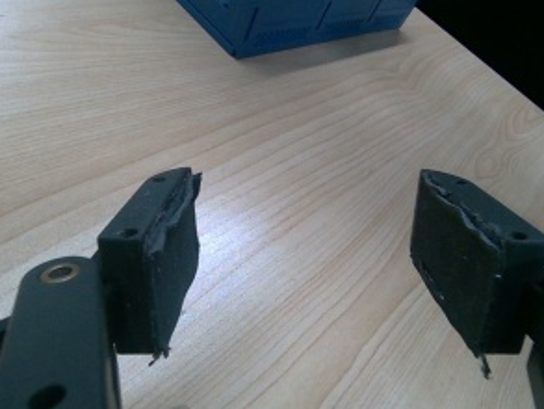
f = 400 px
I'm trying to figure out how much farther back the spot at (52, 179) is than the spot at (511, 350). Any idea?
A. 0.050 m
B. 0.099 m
B
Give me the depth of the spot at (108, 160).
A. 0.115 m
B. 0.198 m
B
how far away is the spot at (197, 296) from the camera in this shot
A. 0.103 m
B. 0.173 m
B
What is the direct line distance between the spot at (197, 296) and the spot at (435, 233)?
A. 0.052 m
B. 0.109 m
B
